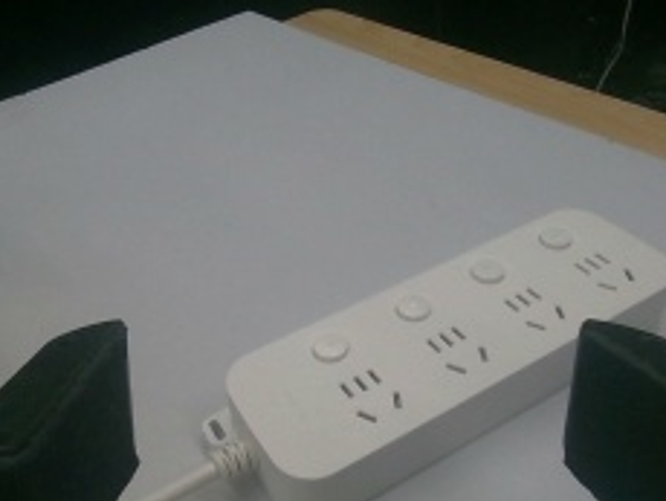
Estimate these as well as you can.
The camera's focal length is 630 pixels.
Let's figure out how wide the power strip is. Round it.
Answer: 0.07m
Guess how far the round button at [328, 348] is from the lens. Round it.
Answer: 0.26m
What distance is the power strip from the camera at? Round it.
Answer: 0.24m
